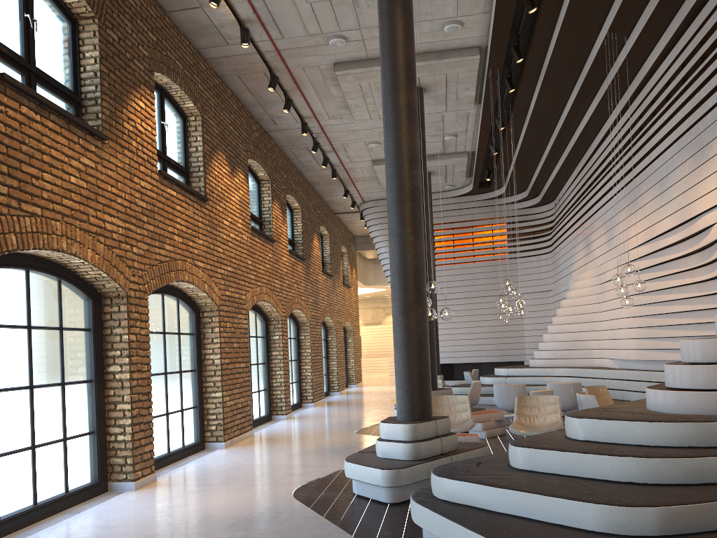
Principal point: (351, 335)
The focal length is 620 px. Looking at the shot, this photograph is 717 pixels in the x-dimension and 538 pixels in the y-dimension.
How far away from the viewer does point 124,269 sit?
273 inches

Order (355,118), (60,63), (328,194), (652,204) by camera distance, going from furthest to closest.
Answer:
(328,194)
(355,118)
(652,204)
(60,63)

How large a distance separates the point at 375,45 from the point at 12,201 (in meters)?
6.38

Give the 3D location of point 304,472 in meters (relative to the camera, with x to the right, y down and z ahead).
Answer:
(-0.57, 1.67, 7.53)

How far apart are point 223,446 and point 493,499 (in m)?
6.48

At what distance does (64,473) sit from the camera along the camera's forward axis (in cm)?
628

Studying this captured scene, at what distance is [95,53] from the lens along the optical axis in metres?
6.65

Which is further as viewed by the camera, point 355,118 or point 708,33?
point 355,118

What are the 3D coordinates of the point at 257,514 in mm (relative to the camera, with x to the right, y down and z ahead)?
(-863, 1639, 5666)

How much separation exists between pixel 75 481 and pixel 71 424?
597mm

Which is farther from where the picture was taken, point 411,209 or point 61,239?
point 411,209

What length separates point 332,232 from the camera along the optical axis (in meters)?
20.5

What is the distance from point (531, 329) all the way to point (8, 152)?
15.2 metres

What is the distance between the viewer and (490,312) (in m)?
18.5

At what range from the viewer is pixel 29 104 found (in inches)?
214

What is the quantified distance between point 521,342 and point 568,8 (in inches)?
513

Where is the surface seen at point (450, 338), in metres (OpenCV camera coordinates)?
(3.06, 0.07, 19.05)

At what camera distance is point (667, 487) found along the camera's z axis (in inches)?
148

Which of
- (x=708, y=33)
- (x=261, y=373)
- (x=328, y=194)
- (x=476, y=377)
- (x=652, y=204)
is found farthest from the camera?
(x=328, y=194)

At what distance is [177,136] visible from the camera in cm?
923

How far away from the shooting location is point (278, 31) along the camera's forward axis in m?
8.99

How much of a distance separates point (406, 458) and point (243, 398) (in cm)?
524

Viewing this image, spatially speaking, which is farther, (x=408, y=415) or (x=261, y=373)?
(x=261, y=373)
